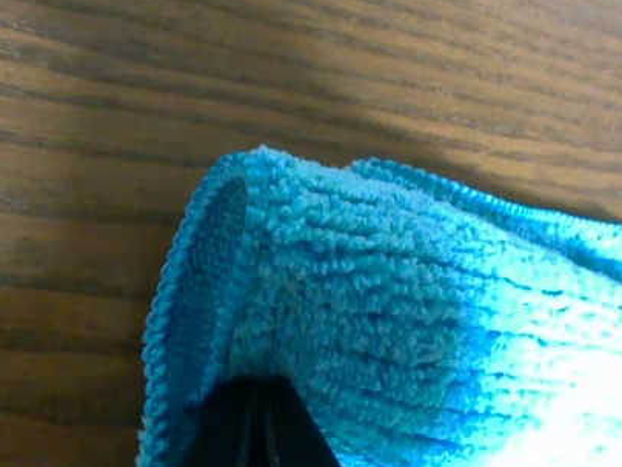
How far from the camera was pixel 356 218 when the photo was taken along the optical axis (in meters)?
0.093

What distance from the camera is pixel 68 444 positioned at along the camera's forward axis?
3.29 inches

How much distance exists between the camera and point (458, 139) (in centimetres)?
13.6

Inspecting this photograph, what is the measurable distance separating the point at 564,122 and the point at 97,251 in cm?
14.0

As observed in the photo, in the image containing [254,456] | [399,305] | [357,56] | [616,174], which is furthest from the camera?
[616,174]

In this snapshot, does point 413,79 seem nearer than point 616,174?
Yes

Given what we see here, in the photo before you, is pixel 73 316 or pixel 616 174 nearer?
pixel 73 316

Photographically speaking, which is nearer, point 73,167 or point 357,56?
point 73,167

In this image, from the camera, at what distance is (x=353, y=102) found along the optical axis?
119mm

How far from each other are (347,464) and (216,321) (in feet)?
0.144

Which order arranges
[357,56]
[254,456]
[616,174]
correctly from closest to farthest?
[254,456]
[357,56]
[616,174]

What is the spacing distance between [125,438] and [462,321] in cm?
6.9

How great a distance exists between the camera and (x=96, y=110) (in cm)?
8.8

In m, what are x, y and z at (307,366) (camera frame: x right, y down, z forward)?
(-0.001, 0.024, 0.091)

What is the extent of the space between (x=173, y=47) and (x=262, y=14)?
0.074 ft

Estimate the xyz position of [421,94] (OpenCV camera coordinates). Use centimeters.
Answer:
(2.7, -3.5, 13.0)

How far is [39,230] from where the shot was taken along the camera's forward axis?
82 mm

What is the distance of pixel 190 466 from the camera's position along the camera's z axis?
0.061 meters

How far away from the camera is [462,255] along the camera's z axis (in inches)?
4.17

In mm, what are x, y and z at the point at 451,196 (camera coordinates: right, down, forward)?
(34, -9, 127)

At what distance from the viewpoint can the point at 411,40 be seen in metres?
0.129
